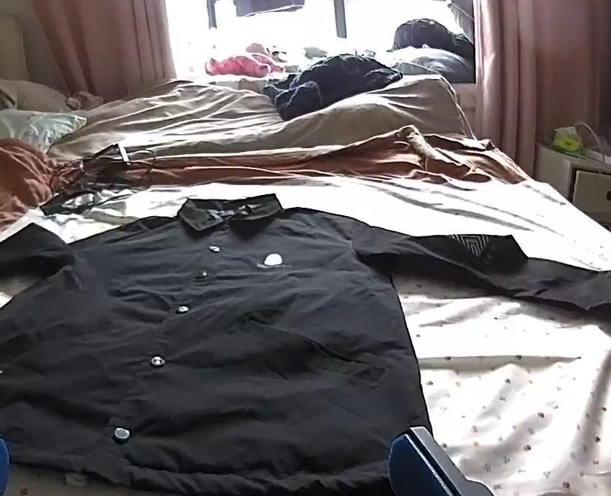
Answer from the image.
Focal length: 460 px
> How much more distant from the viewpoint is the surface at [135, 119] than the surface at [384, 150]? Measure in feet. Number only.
1.0
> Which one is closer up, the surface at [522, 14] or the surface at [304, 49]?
surface at [522, 14]
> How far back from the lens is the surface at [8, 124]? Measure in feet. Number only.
4.1
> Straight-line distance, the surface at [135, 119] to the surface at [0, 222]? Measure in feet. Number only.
2.4
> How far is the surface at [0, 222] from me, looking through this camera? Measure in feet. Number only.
3.2
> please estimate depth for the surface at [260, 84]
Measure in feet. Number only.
6.3
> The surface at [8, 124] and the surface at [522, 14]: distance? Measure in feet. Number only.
6.5
